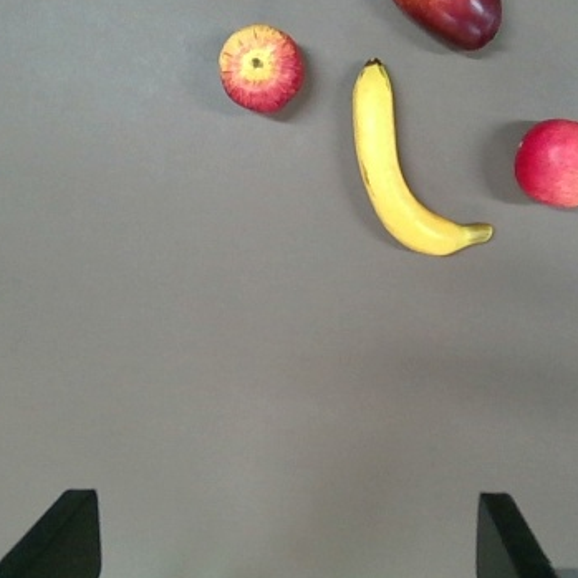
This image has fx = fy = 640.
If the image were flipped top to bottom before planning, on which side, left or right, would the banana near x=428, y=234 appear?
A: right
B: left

A

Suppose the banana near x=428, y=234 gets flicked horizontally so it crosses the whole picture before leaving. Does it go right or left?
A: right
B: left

B

